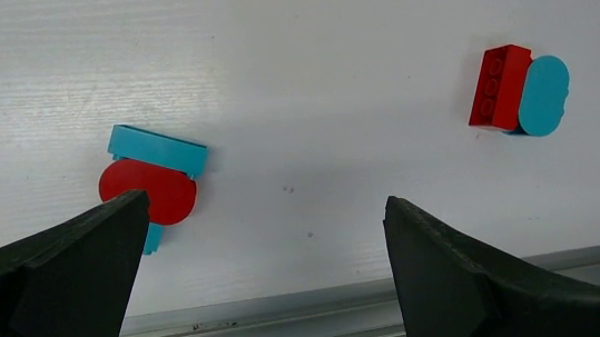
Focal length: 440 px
How far back from the lens is the lego at x=505, y=65 in m? Answer: Close to 0.327 m.
check: width of the lego at x=505, y=65 < 0.02 m? Answer: No
Along its longest axis, how long is the lego at x=505, y=65 in m? Answer: About 0.062 m.
